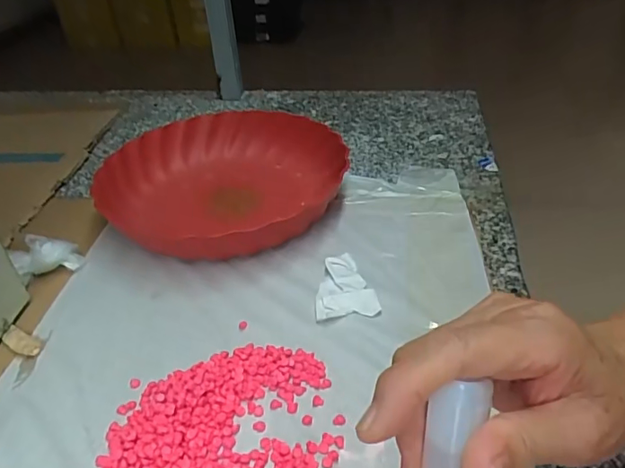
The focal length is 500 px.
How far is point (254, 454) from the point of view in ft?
0.990

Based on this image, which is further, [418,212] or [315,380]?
[418,212]

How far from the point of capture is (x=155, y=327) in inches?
15.55

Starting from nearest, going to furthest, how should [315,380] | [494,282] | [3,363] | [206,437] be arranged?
1. [206,437]
2. [315,380]
3. [3,363]
4. [494,282]

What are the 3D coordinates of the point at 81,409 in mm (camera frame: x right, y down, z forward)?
(-158, 120, 343)

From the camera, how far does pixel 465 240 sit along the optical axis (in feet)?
1.497

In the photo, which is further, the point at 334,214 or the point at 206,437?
the point at 334,214

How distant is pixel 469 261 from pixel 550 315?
0.246 metres

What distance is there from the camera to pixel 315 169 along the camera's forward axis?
55.1 cm

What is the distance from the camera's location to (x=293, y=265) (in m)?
0.440

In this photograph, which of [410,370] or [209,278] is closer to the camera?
[410,370]

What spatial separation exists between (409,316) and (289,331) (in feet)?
0.302

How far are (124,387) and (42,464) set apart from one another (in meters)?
0.064

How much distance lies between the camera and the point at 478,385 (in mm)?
184

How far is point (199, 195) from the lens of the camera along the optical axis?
1.824 feet

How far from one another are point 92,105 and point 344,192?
1.689 feet

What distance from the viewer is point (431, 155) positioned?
2.006ft

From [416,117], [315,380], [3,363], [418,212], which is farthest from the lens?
[416,117]

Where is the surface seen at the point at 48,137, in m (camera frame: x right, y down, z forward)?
(-0.356, -0.130, 0.675)

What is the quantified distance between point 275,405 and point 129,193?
30.7 centimetres

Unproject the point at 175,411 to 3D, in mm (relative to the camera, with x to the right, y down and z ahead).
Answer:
(-87, 112, 318)

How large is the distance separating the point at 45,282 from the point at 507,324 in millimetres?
408

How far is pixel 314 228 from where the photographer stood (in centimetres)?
48.2
